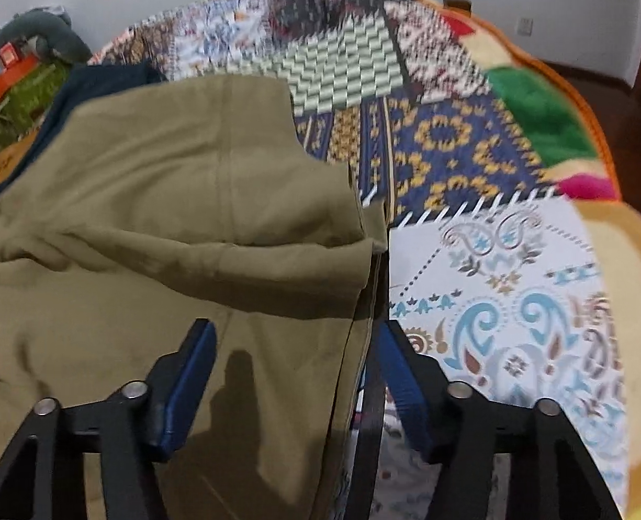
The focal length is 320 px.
**Locate the patchwork quilt with one point. (Use skip if it's out of view.)**
487,153

